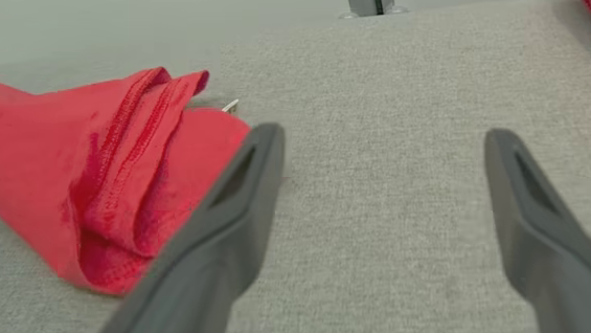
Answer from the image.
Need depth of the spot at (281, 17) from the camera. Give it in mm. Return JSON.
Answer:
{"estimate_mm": 717}
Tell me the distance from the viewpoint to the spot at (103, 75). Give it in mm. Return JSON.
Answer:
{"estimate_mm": 413}
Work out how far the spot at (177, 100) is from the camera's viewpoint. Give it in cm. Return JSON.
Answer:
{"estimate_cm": 26.9}
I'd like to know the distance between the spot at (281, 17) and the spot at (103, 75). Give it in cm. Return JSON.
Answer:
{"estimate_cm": 35.7}
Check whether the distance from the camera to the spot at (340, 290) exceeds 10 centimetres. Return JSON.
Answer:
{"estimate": true}
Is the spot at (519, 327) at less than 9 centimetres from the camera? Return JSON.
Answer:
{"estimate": false}
